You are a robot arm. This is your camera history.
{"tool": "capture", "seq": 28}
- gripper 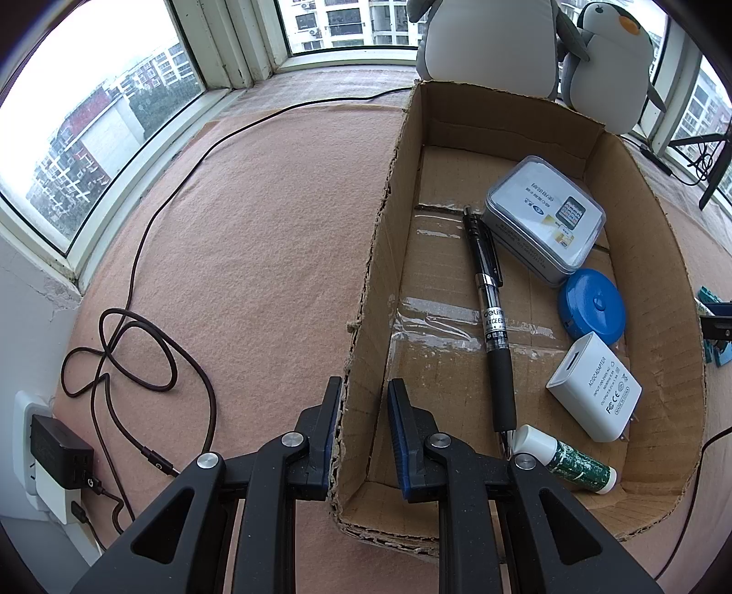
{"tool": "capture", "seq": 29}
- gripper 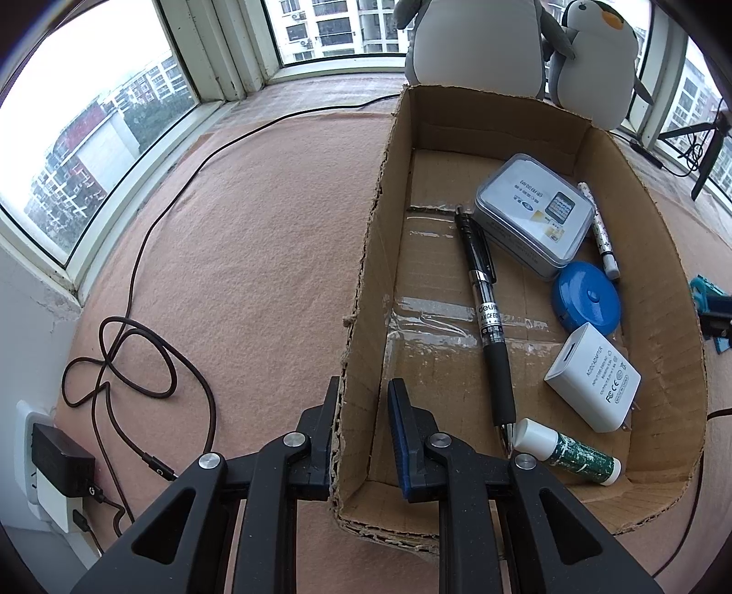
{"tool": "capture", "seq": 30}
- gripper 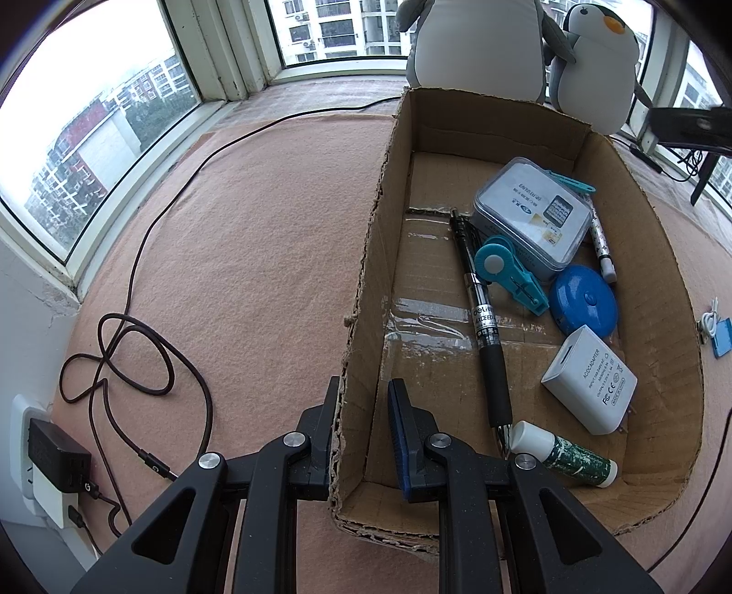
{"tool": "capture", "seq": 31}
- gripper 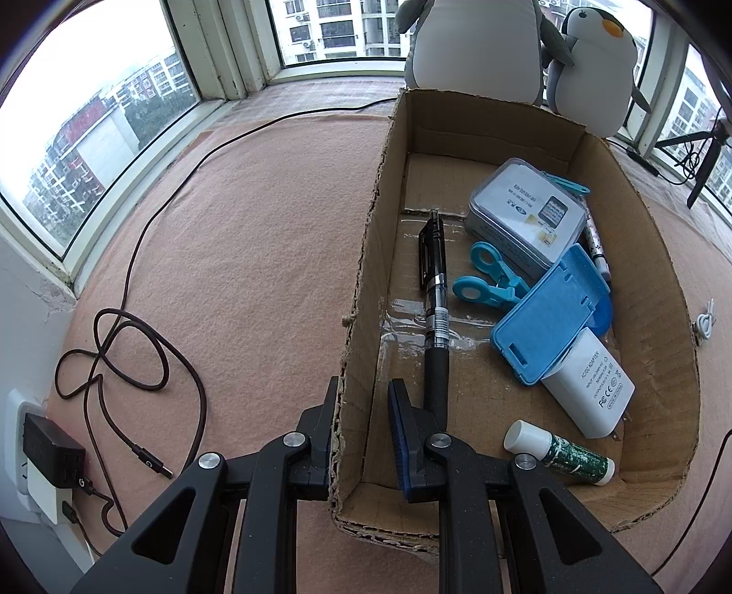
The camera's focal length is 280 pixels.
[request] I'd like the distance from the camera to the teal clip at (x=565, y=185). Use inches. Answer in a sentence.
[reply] From the lens, the teal clip at (x=565, y=185) is about 6.1 inches away.
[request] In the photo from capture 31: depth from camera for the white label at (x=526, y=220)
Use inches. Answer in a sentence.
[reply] The camera sees the white label at (x=526, y=220) at a depth of 5.6 inches.
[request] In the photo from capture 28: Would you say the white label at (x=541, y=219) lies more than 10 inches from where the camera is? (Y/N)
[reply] N
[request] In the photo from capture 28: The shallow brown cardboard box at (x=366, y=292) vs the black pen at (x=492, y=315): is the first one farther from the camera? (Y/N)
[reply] N
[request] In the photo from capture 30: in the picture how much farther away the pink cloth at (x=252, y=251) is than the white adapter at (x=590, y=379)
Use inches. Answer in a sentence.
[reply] Subtracting the depth of the white adapter at (x=590, y=379) from that of the pink cloth at (x=252, y=251) gives 3.5 inches.
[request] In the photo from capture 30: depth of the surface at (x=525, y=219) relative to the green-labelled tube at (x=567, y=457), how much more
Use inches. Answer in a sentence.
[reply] Measured from the camera, the surface at (x=525, y=219) sits behind the green-labelled tube at (x=567, y=457) by 1.9 inches.
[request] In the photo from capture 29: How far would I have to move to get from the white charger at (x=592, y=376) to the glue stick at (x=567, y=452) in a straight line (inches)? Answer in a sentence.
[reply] The white charger at (x=592, y=376) and the glue stick at (x=567, y=452) are 1.4 inches apart.
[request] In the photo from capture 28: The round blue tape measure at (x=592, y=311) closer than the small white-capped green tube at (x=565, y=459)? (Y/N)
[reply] N
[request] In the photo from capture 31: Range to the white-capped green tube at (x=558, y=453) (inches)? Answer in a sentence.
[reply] The camera sees the white-capped green tube at (x=558, y=453) at a depth of 3.7 inches.
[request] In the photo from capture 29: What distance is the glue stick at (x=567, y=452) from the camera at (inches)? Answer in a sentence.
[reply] The glue stick at (x=567, y=452) has a depth from the camera of 3.6 inches.
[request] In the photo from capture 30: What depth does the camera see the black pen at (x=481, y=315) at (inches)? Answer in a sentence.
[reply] The estimated depth of the black pen at (x=481, y=315) from the camera is 5.2 inches.
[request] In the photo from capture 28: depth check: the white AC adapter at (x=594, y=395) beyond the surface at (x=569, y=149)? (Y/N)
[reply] N
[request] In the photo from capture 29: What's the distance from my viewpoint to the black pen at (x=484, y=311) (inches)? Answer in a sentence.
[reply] The distance from the camera to the black pen at (x=484, y=311) comes out to 5.2 inches.
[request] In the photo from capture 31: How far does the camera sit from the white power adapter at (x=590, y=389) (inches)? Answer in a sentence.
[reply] From the lens, the white power adapter at (x=590, y=389) is about 3.8 inches away.
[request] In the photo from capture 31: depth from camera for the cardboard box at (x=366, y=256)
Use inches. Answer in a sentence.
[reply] Along the camera's viewing axis, the cardboard box at (x=366, y=256) is 3.9 inches out.
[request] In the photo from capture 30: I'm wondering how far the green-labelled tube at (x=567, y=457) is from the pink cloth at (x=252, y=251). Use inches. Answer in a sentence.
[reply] The pink cloth at (x=252, y=251) and the green-labelled tube at (x=567, y=457) sit about 8.9 inches from each other.
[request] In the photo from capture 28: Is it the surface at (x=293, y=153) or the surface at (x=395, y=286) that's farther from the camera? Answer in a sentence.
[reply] Comparing the surface at (x=293, y=153) with the surface at (x=395, y=286), the object at greater depth is the surface at (x=293, y=153).
